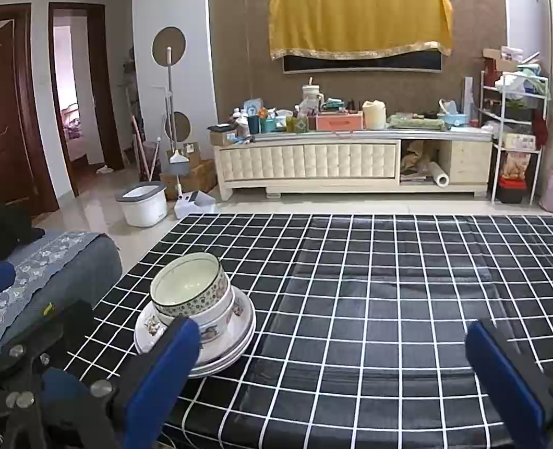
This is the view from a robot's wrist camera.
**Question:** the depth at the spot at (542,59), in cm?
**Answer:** 130.2

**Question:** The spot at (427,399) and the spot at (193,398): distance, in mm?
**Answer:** 289

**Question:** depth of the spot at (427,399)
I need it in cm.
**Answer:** 30.3

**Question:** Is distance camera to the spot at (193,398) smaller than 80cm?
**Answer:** Yes

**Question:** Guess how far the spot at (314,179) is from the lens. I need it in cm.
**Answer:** 192.0

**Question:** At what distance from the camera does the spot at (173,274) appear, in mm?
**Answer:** 419

